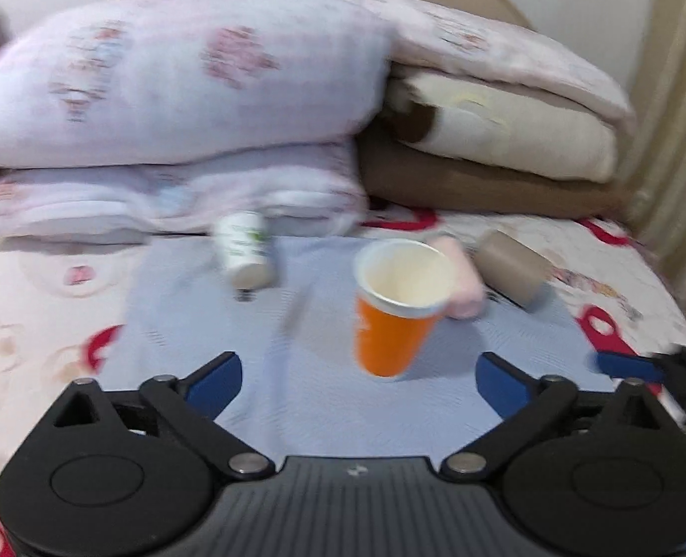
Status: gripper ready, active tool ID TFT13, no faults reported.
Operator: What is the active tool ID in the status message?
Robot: The active tool ID is TFT13.
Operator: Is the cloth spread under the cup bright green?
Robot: No, the cloth under the cup is pale blue, not bright green.
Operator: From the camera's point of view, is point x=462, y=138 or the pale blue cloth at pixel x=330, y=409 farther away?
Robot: Point x=462, y=138.
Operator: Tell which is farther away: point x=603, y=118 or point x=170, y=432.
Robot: Point x=603, y=118.
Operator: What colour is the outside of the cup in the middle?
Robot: Orange with a white rim
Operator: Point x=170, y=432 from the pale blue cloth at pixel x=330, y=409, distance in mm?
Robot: 292 mm.
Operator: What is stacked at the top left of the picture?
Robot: Pillows
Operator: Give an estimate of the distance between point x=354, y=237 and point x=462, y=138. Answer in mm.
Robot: 246 mm.
